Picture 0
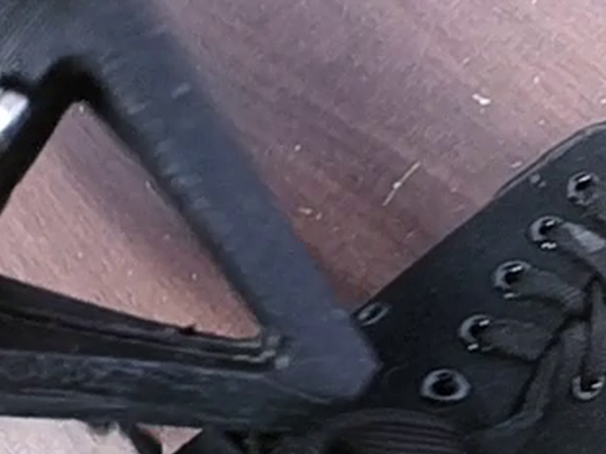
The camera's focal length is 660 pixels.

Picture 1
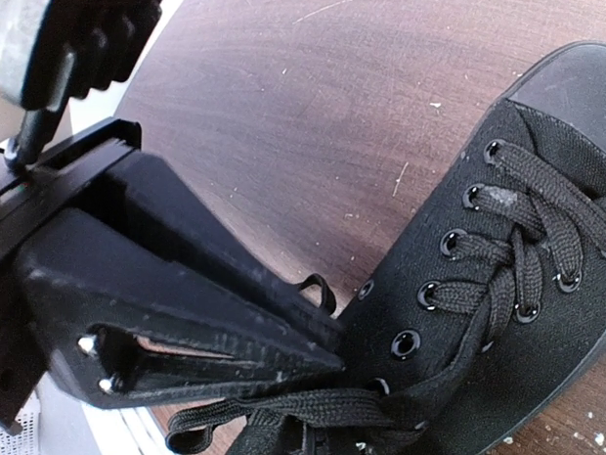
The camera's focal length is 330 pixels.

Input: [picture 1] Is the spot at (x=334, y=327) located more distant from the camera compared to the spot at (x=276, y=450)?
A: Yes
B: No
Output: A: Yes
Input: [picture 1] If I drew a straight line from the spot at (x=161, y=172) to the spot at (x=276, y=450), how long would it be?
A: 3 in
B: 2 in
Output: A: 3 in
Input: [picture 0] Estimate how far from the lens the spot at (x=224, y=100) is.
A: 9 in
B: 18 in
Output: A: 9 in
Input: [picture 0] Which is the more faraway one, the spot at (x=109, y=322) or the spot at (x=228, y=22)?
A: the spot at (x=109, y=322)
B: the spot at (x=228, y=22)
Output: B: the spot at (x=228, y=22)
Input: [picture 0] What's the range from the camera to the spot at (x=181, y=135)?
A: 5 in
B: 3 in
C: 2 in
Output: B: 3 in
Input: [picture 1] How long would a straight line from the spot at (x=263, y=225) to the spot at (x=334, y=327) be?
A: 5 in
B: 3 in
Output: A: 5 in
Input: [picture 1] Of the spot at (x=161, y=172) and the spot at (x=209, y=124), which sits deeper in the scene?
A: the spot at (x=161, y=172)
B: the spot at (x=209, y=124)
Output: B: the spot at (x=209, y=124)
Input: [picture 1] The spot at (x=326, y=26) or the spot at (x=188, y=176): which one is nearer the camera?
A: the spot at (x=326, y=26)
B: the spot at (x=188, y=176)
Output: A: the spot at (x=326, y=26)
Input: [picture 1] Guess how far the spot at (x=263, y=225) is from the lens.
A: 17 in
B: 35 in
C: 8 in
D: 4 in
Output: C: 8 in
